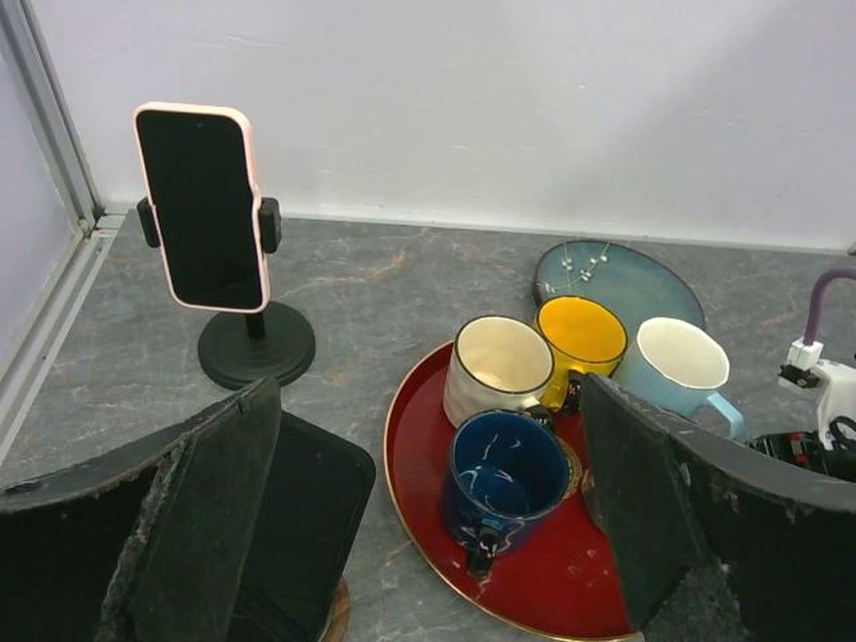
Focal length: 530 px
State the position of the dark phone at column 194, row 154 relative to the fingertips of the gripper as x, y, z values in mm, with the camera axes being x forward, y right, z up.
[191, -156, 130]

